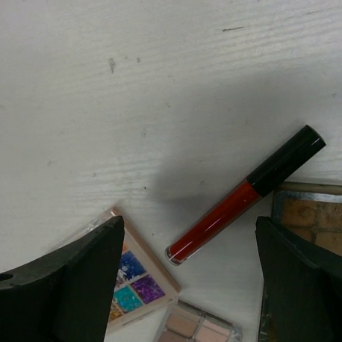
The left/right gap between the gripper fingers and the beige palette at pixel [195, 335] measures 4 millimetres to the right.
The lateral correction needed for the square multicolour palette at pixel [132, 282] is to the left.
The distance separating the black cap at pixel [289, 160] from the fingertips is 59 millimetres.
